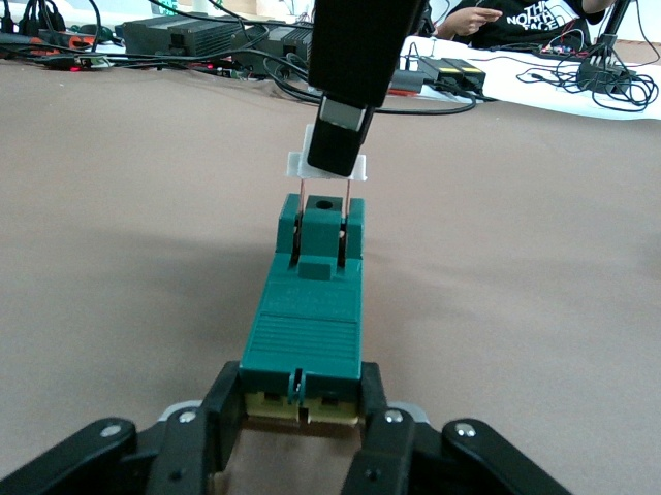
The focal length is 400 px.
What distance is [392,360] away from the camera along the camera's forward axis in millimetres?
183

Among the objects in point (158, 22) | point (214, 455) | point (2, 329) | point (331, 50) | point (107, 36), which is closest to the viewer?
point (214, 455)

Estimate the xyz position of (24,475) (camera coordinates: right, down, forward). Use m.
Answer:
(-0.070, 0.051, 0.091)

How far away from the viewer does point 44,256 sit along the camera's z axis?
22.8cm

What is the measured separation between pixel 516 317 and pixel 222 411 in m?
0.159

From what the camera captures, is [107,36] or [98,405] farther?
[107,36]

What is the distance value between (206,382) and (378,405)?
8.0 centimetres

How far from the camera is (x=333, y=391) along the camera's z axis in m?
0.141

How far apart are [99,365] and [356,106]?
154 mm

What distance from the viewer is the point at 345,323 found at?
6.24 inches

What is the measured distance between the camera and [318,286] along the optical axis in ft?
0.575

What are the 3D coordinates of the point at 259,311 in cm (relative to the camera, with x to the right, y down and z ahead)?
(-3.0, 2.4, 16.1)

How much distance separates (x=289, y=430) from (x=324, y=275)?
0.065m

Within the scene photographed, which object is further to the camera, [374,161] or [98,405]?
[374,161]

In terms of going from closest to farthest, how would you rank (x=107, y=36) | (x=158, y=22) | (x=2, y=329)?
(x=2, y=329) < (x=158, y=22) < (x=107, y=36)

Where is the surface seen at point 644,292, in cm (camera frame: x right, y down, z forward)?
(18.6, 2.4, 23.6)

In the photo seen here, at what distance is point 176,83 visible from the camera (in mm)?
555

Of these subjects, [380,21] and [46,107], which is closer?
[380,21]

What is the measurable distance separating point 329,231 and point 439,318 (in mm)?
74

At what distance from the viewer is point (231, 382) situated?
0.142 meters

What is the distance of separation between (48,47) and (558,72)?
914 millimetres

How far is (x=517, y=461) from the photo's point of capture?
9.6cm

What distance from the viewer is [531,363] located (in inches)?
7.35
